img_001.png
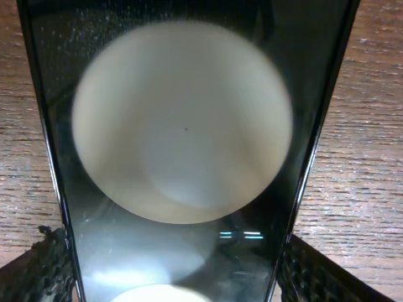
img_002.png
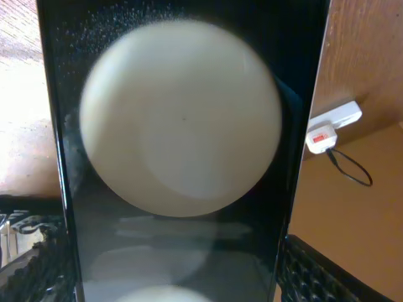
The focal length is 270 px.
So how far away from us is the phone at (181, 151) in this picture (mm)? approx. 79 mm
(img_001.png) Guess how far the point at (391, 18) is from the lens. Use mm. approx. 68 mm
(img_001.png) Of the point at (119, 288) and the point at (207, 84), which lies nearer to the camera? the point at (207, 84)
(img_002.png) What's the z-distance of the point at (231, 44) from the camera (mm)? approx. 70 mm
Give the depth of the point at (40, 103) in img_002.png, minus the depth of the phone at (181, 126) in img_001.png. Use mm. 162 mm
